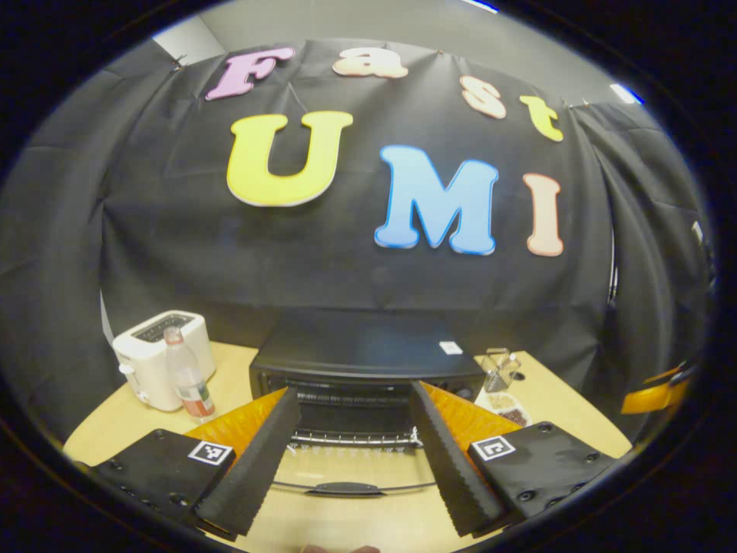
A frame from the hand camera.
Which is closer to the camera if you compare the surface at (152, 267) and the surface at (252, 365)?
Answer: surface at (252, 365)
